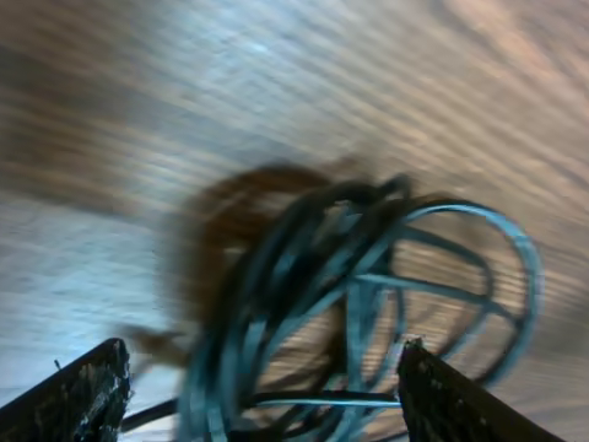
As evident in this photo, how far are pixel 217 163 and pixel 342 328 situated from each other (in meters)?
0.091

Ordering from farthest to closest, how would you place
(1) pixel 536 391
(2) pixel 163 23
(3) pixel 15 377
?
(1) pixel 536 391 > (3) pixel 15 377 > (2) pixel 163 23

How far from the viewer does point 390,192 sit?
15.3 centimetres

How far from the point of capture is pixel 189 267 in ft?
0.439

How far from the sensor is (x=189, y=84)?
11.3cm

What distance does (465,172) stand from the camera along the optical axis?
0.537 feet

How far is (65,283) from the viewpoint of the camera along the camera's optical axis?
120 mm

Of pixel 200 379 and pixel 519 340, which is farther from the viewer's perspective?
pixel 519 340

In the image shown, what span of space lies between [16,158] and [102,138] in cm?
2.3

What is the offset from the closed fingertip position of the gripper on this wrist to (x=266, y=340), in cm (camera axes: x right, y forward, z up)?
(-0.2, 3.1, -0.4)

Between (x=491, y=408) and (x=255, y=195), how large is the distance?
0.294ft

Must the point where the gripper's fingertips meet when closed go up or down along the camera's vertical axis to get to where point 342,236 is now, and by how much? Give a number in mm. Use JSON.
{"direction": "up", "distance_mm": 29}

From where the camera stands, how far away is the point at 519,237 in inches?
7.54

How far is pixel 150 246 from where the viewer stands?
12.6cm

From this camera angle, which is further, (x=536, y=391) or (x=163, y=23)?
(x=536, y=391)

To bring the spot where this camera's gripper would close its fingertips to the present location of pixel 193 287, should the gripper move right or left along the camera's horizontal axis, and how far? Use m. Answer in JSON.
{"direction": "left", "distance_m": 0.029}

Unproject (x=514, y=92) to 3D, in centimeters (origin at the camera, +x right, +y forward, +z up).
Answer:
(8.5, 15.8, 4.9)

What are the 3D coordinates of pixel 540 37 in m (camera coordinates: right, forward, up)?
(0.091, 0.152, 0.068)

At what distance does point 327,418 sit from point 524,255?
0.398ft

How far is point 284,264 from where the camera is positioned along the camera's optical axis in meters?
0.124

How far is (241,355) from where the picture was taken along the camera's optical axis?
4.90 inches

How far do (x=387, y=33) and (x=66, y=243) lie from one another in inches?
4.70

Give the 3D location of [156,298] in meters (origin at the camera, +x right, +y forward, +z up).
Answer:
(-0.047, 0.134, -0.027)

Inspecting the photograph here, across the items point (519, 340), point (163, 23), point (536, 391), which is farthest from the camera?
point (536, 391)

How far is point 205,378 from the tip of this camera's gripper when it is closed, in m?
0.047

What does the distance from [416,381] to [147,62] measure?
0.344 ft

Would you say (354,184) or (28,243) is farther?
(354,184)
